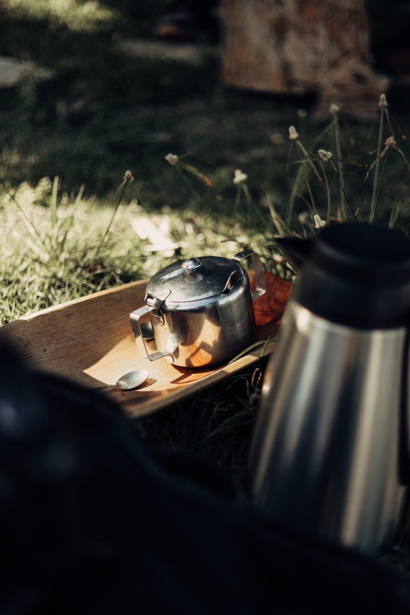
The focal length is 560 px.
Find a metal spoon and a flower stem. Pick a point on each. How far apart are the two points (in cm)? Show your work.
Metal spoon: pixel (128, 380), depth ≈ 56.5 cm
Flower stem: pixel (376, 171), depth ≈ 61.1 cm
Gap in the image plane ≈ 34.2 cm
Depth gap = 61.1 - 56.5 = 4.6 cm
Distance = √(gap in the image plane² + depth gap²) = √(34.2² + 4.6²) = 34.5 cm
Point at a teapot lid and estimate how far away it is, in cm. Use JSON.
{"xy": [192, 279], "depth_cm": 55.6}
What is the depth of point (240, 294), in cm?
55.6
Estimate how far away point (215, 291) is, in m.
0.54
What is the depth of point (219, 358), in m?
0.57
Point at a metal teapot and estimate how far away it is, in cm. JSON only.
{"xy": [201, 310], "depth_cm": 53.2}
